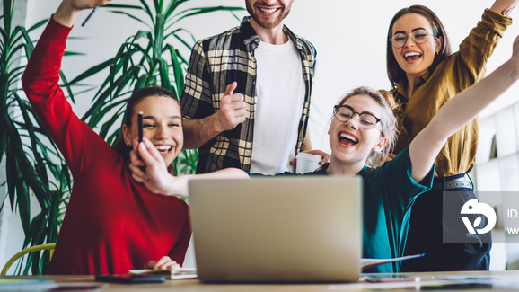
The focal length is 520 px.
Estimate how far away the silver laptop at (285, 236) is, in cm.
76.0
